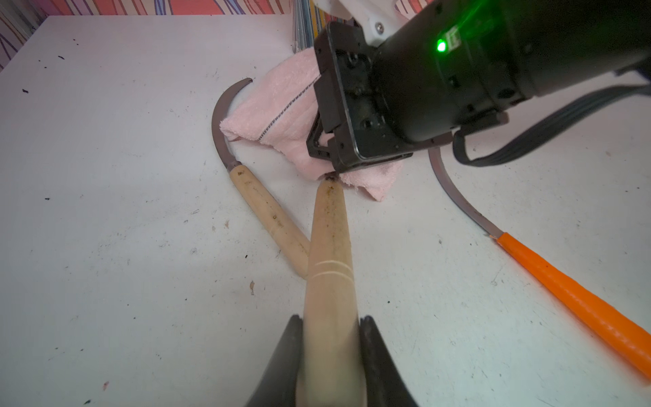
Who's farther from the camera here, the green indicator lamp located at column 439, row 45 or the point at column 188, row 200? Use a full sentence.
Between the green indicator lamp located at column 439, row 45 and the point at column 188, row 200, the one lying at greater depth is the point at column 188, row 200.
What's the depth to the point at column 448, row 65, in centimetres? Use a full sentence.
The point at column 448, row 65 is at a depth of 10.1 centimetres.
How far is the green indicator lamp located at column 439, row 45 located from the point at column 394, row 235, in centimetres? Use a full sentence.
The green indicator lamp located at column 439, row 45 and the point at column 394, row 235 sit about 15.8 centimetres from each other.
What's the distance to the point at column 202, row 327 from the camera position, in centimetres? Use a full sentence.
Looking through the camera, the point at column 202, row 327 is about 17.7 centimetres away.
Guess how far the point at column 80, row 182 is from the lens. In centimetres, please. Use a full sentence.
The point at column 80, row 182 sits 23.1 centimetres from the camera.
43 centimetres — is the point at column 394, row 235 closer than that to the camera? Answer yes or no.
yes
